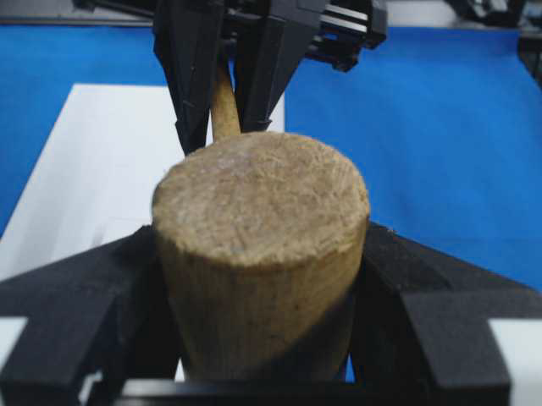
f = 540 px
Query: Tell me the distance from the viewpoint to the spot at pixel (406, 248). In millimeters, please. Roughly is fine. Leave out the unit.
Result: 119
Query: What is the true 3D distance from the spot at pixel (406, 248) to the spot at pixel (129, 346)? In millimeters, please. Roughly is fine. Leave out the unit.
Result: 62
Query: The spot at pixel (487, 288) — depth? In millimeters, please. Roughly is fine. Leave out the unit.
Result: 94
Query: what depth is the spot at pixel (524, 252) at
In millimeters, please. Roughly is fine. Leave out the unit.
Result: 433
Query: How far is the spot at pixel (444, 363) located from the spot at pixel (243, 284)? In millimeters, please. Roughly is fine. Leave out the unit.
Result: 31
Query: Based on this photo, what's the distance between the spot at pixel (487, 288) and the spot at pixel (524, 252)? In millimeters, please. Roughly is fine. Leave out the unit.
Result: 382
